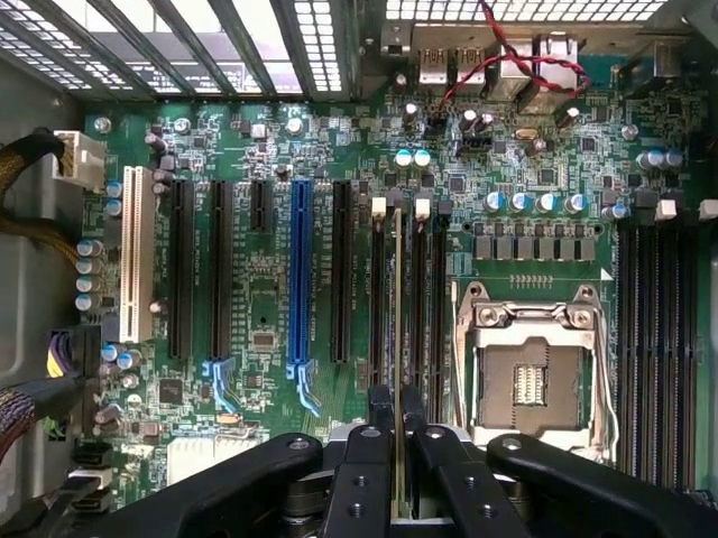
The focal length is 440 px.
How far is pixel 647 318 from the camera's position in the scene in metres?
0.216

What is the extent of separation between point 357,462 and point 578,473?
46mm

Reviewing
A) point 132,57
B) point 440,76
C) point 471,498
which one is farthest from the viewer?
point 440,76

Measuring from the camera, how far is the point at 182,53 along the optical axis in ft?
0.603

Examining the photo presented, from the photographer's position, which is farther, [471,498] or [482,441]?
[482,441]

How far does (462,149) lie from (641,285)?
0.369ft

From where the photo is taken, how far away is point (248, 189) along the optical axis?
0.226m

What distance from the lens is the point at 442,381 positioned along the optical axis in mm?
218

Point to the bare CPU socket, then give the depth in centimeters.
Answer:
[527,371], 22.0 centimeters

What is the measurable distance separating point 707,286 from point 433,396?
149mm

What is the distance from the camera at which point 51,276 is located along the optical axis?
0.213 meters

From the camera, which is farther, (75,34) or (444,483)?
(75,34)

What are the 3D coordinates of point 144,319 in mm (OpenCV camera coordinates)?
(-105, 23, 216)

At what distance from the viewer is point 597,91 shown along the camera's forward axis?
0.730ft

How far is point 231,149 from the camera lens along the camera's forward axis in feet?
0.743

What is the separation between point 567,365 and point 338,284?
121 millimetres

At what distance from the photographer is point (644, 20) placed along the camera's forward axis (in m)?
0.186

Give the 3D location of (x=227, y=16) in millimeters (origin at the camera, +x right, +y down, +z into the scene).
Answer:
(-46, -91, 154)

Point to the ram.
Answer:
(397, 304)
